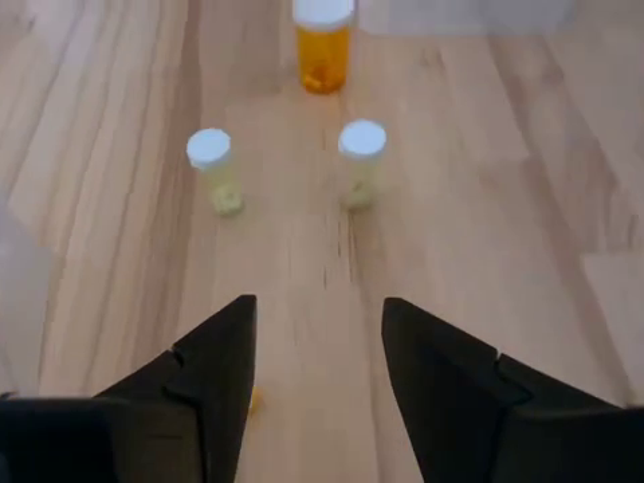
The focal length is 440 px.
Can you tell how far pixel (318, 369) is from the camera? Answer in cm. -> About 25.2 centimetres.
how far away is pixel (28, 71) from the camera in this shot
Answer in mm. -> About 388 millimetres.
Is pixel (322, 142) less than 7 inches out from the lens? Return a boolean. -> False
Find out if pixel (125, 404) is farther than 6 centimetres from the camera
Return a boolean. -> False
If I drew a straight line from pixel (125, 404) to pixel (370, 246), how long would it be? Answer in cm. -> About 26.1 centimetres.
